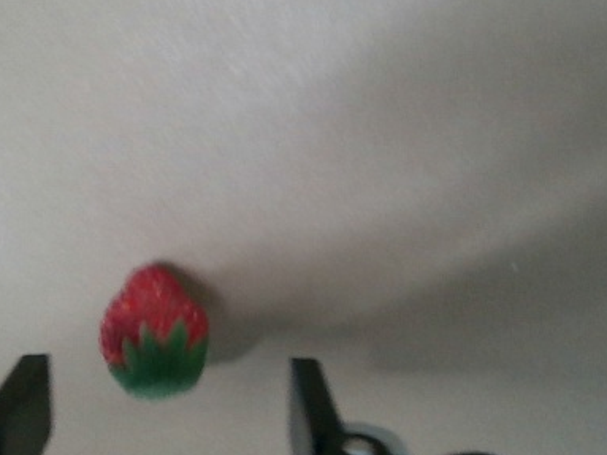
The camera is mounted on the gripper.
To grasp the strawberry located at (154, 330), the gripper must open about 3 centimeters.
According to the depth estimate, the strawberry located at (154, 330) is 18 centimeters from the camera.
